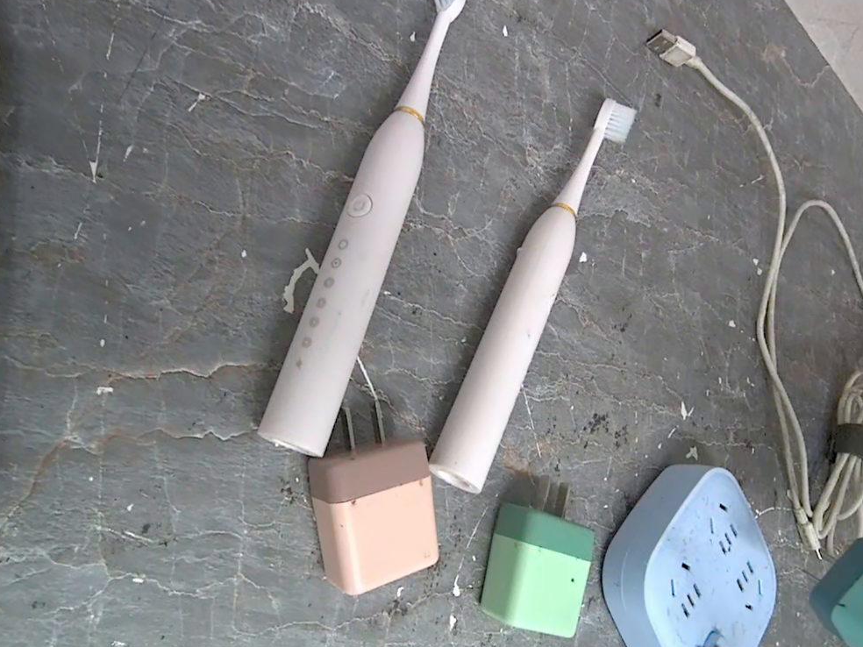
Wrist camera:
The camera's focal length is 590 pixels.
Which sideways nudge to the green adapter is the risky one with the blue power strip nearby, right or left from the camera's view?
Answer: right
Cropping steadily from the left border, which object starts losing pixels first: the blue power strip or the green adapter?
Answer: the green adapter
